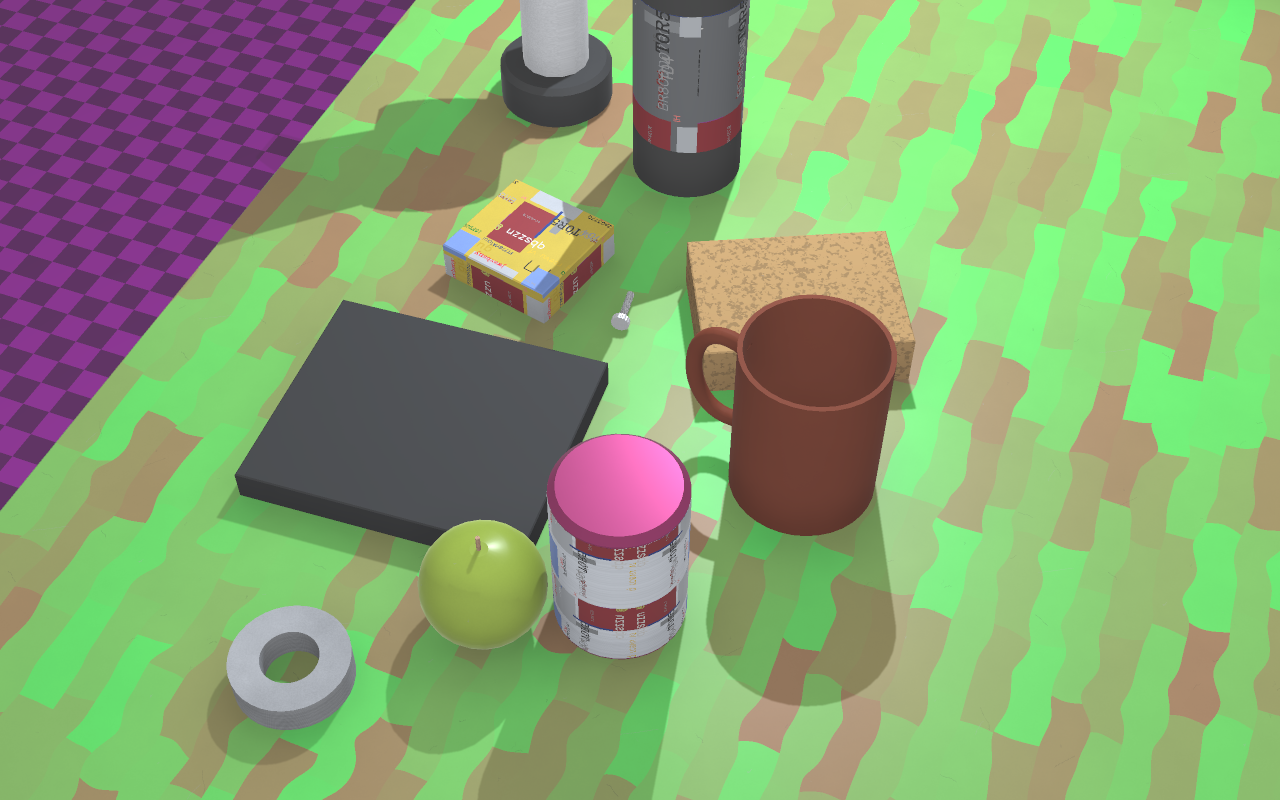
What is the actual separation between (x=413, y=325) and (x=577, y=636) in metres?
0.252

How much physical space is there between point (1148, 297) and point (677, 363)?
31.6 cm

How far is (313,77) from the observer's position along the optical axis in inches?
93.55

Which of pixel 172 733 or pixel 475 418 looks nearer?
pixel 172 733

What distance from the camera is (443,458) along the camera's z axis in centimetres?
96.0

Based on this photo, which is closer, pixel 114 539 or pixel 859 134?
pixel 114 539

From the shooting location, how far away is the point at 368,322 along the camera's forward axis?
1.033 meters

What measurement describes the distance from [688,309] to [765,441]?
19.2 centimetres

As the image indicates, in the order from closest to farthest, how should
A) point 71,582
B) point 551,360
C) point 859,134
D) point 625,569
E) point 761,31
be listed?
point 625,569, point 71,582, point 551,360, point 859,134, point 761,31

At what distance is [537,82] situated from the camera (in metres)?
1.170

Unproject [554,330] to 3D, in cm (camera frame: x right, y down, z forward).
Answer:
(-5.5, -4.5, 105.7)

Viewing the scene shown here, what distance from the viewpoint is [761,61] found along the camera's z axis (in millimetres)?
1244

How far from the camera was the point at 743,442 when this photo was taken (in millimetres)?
921

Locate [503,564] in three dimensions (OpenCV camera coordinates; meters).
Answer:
(-0.071, 0.086, 0.859)

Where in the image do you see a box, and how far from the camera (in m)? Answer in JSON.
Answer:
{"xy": [422, 427], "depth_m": 0.976}

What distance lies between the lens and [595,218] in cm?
108.7

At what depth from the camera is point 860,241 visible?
1061 millimetres

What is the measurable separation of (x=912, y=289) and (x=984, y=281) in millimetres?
49
